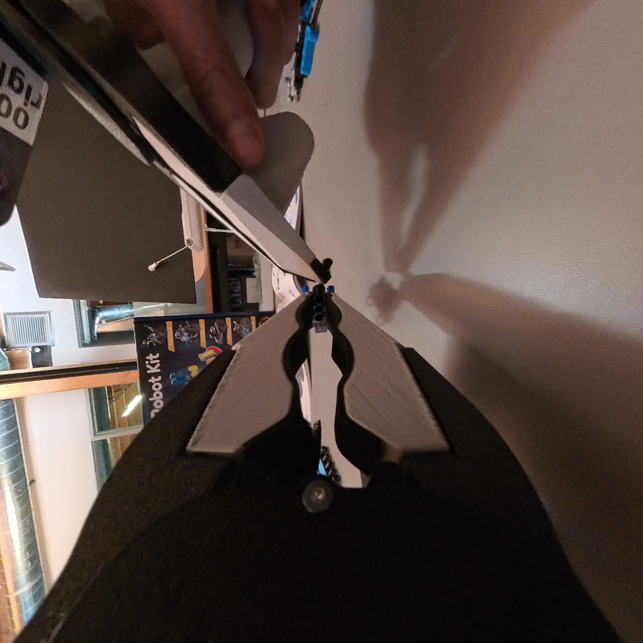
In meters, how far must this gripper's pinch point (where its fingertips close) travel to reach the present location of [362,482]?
0.14

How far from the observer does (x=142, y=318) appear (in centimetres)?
41.3

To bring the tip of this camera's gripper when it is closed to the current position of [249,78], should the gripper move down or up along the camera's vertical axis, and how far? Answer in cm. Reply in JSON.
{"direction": "up", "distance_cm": 11.1}

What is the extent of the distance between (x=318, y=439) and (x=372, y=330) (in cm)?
13.4

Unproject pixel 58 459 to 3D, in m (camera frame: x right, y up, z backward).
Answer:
(-3.092, -1.624, -3.171)

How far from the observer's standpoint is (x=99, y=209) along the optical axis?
0.43 meters

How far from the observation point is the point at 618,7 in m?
0.06

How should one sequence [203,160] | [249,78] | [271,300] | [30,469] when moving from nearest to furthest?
[203,160] < [249,78] < [271,300] < [30,469]

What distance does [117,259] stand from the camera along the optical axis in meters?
0.45

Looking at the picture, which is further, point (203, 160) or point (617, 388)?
point (203, 160)

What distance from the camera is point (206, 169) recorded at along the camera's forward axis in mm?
105

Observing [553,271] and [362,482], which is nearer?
[553,271]

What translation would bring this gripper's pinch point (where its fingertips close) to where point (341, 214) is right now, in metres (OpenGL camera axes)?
(0.015, 0.069, -0.057)

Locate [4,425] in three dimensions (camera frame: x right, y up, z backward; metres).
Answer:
(-2.781, -0.915, -2.366)

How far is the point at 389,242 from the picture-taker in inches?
6.02

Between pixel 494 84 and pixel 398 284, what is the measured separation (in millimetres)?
84

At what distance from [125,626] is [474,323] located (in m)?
0.12

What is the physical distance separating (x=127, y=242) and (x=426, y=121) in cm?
49.3

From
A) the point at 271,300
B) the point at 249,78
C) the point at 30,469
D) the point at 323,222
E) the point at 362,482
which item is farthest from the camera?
the point at 30,469

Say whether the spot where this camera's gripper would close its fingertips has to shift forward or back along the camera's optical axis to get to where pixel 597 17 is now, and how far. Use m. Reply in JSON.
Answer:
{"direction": "back", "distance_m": 0.087}

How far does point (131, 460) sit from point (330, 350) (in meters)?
0.20

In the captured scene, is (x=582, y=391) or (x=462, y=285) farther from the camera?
(x=462, y=285)

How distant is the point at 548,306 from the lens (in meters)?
0.08

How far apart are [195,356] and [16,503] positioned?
358.8cm

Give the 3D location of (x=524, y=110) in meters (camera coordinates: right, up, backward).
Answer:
(0.062, 0.065, -0.083)

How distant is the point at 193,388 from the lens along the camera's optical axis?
0.260ft

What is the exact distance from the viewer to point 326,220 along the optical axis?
240mm
